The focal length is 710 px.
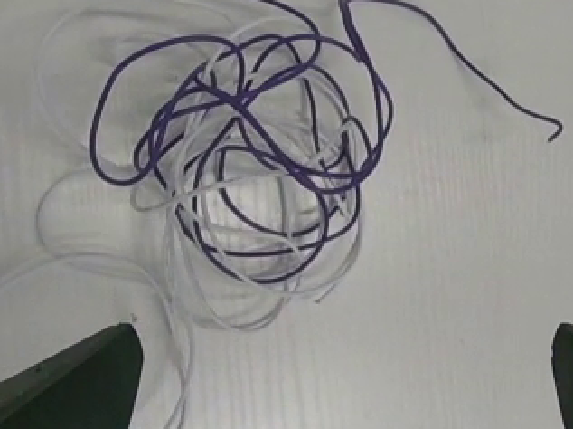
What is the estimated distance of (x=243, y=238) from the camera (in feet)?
0.915

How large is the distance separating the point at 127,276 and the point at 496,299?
0.166 metres

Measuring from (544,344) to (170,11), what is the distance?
22.6cm

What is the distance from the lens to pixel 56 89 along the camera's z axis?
0.256 metres

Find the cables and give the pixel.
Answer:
(243, 160)

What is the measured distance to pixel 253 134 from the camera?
0.280 metres

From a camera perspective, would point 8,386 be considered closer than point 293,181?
Yes

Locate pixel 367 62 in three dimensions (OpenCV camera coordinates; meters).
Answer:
(0.034, -0.062, 0.293)

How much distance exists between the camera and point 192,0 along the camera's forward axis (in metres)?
0.271

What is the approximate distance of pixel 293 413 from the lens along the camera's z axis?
0.289 metres

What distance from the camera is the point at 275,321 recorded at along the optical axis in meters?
0.285

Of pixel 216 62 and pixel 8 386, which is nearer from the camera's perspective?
pixel 8 386

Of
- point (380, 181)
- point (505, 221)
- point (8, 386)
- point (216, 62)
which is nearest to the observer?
point (8, 386)

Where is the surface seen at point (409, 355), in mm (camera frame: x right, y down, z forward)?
(54, 62, 307)

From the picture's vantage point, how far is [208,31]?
0.273 meters

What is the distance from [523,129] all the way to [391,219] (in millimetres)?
80

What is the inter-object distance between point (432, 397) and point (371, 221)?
0.086 metres

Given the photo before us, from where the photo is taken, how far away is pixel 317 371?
292 millimetres
